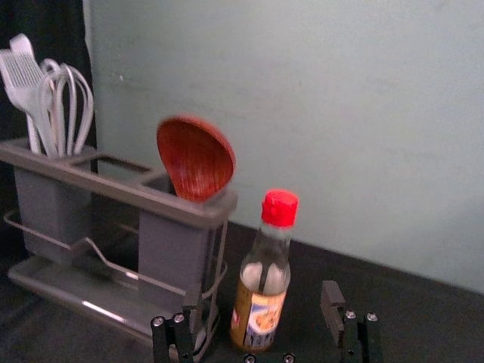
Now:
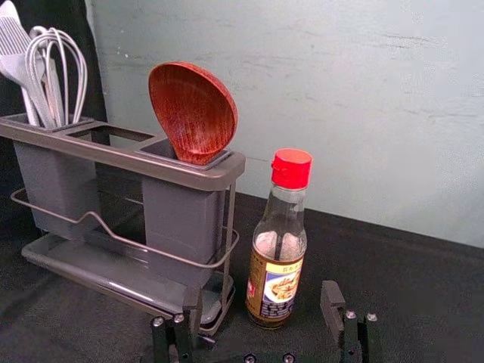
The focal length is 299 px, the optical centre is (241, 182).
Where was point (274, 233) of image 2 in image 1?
[260, 266]
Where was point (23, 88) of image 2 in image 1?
[29, 116]
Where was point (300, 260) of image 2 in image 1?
[283, 292]
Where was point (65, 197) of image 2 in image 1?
[60, 222]
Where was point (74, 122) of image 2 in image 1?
[77, 152]
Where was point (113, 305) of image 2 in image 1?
[100, 331]
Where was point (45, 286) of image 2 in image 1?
[30, 310]
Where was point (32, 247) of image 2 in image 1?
[19, 269]
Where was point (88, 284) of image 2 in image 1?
[75, 309]
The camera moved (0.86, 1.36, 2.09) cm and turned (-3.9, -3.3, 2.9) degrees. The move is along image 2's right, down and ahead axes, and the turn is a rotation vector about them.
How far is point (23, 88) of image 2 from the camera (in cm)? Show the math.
Match in image 1: (29, 116)
Lens distortion: small
Without the rotation = (29, 116) rotated by (3.9, 3.3, -2.9) degrees = (47, 108)
Shift in x = 47 - 23 = 24 px
Pixels from centre = 47 - 241 = -194 px
Depth = (focal length * move right - pixels from centre * move ahead) / shift = (299 * 0.86 - (-194) * 2.09) / 24 = (257.14 - (-405.46)) / 24 = 662.6 / 24 = 27.6 cm
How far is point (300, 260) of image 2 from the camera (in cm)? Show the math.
Match in image 1: (283, 292)
Lens distortion: small
Without the rotation = (283, 292) rotated by (3.9, 3.3, -2.9) degrees = (305, 268)
Shift in y = 268 - 260 = 8 px, too small to triangulate
Estimated depth ~ 25.1 cm
